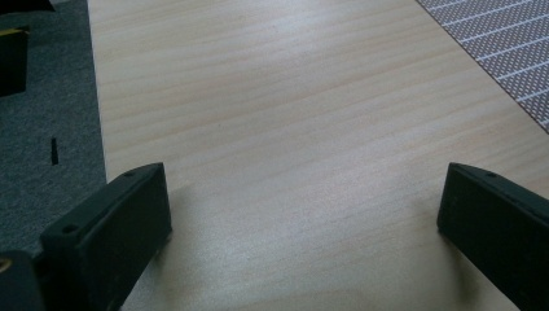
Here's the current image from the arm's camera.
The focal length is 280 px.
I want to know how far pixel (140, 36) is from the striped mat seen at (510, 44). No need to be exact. 18 centimeters
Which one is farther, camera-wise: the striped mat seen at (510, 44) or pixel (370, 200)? the striped mat seen at (510, 44)
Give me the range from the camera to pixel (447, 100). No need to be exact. 12 centimeters
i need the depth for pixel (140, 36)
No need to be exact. 14 centimeters
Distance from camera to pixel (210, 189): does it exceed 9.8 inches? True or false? false
